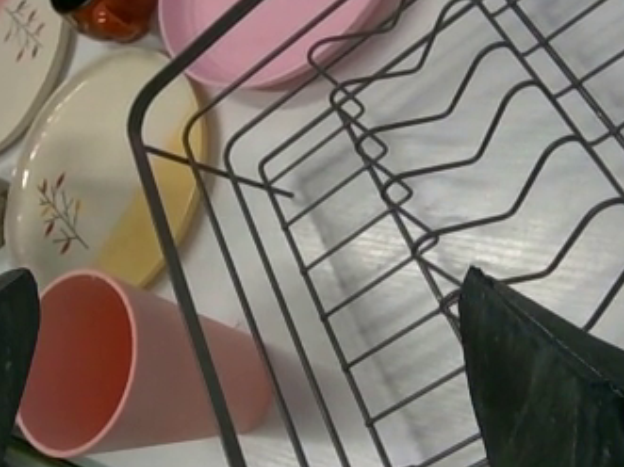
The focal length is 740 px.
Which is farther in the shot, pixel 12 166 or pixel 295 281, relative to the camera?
pixel 12 166

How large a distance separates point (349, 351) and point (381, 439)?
50mm

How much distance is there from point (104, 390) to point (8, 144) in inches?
12.76

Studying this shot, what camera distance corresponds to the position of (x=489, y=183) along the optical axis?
1.277 ft

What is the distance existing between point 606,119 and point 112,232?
337 millimetres

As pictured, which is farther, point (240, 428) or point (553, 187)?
point (240, 428)

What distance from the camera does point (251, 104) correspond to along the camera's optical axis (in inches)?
19.51

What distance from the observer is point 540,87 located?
1.260 feet

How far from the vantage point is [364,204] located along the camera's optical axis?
0.427 metres

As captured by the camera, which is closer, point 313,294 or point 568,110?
point 568,110

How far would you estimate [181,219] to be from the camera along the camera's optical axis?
1.604 ft

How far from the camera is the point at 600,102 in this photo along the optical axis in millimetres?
367

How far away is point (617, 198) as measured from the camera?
0.352m

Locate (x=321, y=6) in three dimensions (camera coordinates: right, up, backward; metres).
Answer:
(0.006, 0.148, -0.476)

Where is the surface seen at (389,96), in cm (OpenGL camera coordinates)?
(4.5, 8.1, -43.6)

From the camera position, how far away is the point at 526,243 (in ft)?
1.219

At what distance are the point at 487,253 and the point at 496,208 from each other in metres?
0.024

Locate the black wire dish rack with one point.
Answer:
[541,106]
